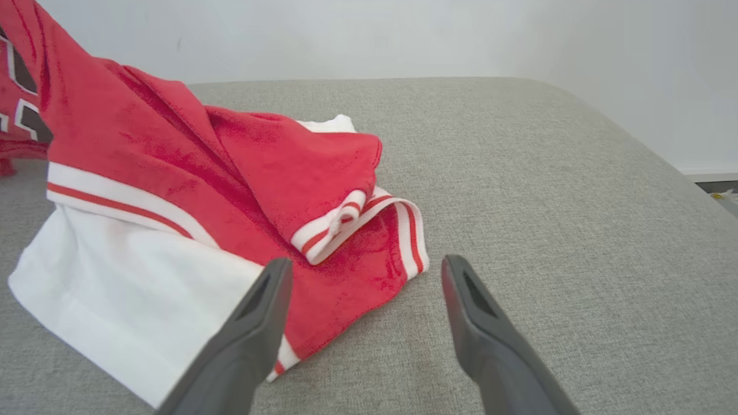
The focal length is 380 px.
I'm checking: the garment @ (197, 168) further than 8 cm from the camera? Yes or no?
yes

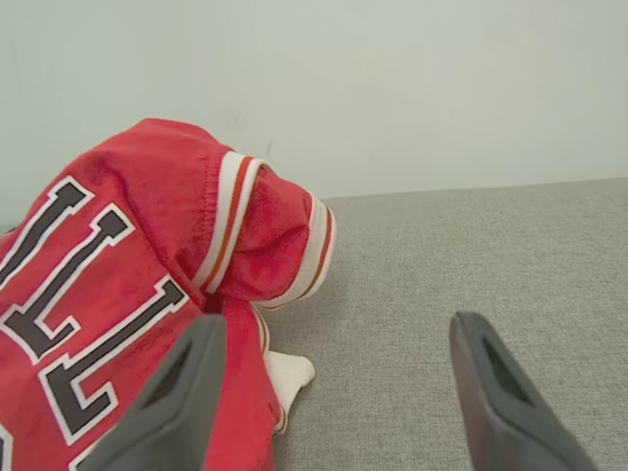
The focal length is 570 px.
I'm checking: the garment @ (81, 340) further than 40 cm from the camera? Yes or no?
no

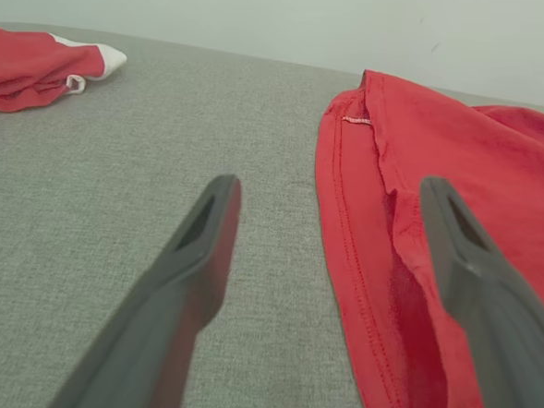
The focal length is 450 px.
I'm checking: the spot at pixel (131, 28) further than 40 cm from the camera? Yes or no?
yes

